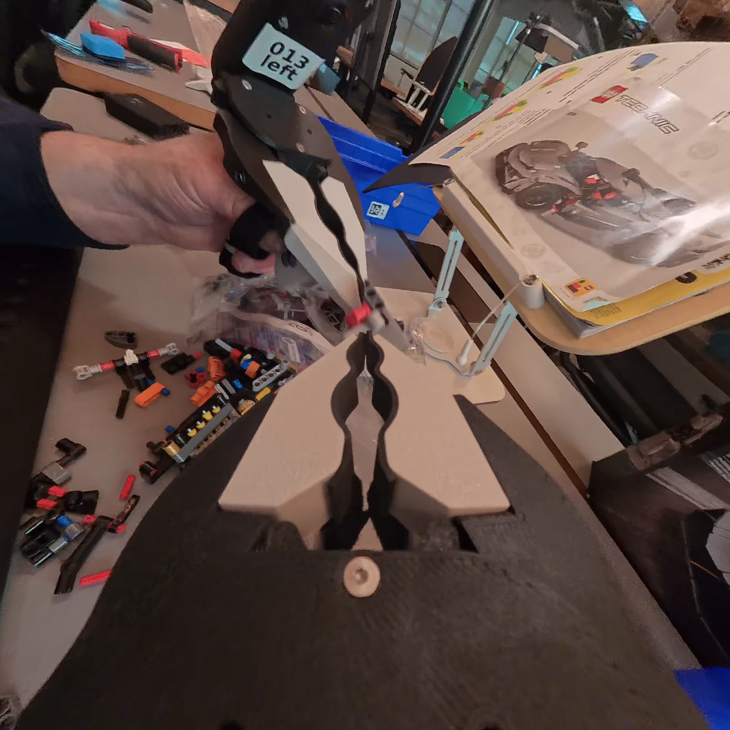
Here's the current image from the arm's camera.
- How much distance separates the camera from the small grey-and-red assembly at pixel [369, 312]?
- 6.9 inches.
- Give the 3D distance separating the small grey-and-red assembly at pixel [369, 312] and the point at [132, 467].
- They're about 8.0 inches apart.
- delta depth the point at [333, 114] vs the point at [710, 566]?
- About 29.2 inches further away.
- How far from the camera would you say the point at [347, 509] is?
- I'd say 10.2 inches.
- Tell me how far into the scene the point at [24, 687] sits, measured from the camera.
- Roughly 5.8 inches from the viewpoint.
